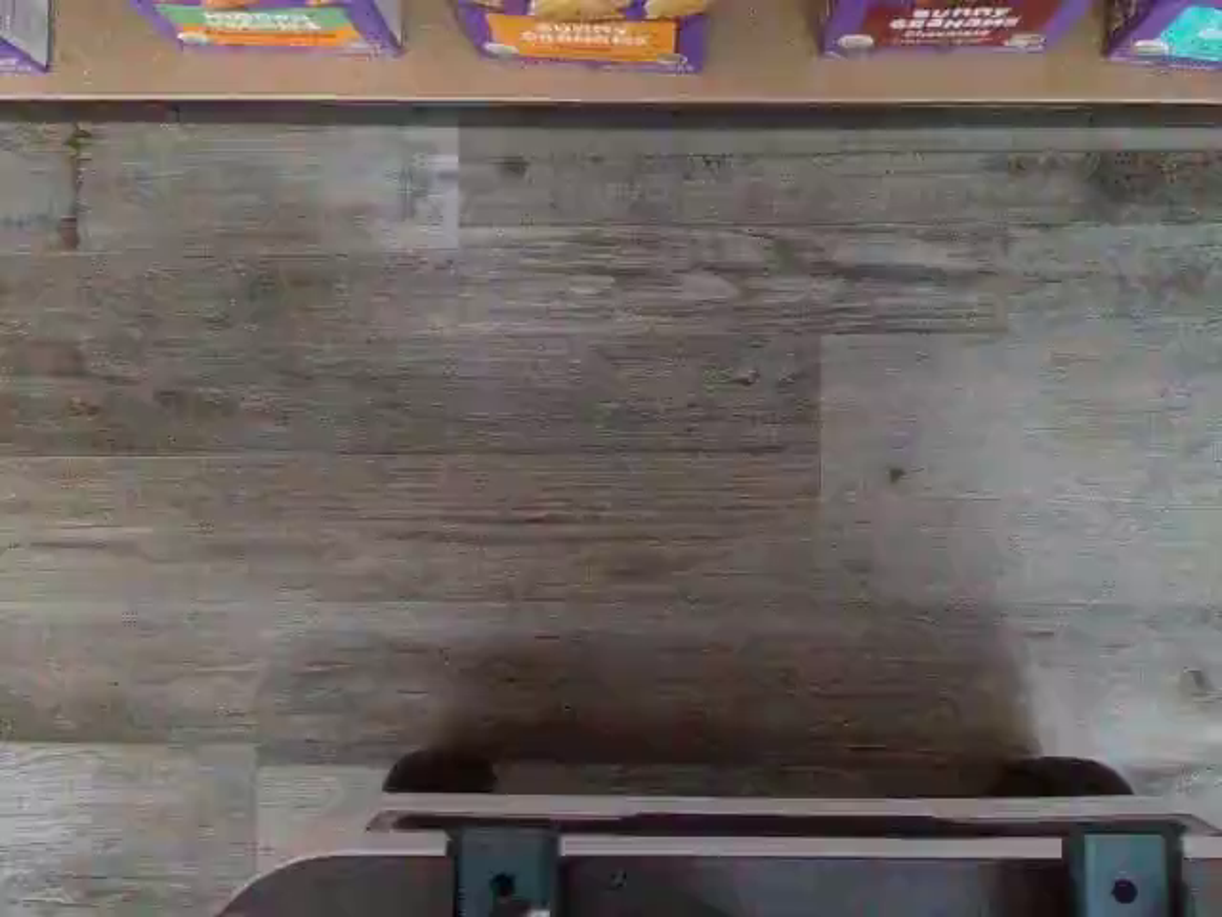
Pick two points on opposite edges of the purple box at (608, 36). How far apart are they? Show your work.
True size ≈ 13.8 cm
Endpoints: (468, 36), (705, 36)
Size in pixels = 705 − 468 = 237 px
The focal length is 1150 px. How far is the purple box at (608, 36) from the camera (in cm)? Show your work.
Distance from the camera = focal length × true size / size in pixels = 1150 × 13.8 / 237 = 67.0 cm
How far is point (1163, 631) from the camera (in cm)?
78.2
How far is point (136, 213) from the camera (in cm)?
80.1
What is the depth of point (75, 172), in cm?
80.2
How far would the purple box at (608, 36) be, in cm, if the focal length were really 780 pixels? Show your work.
Distance from the camera = focal length × true size / size in pixels = 780 × 13.8 / 237 = 45.4 cm
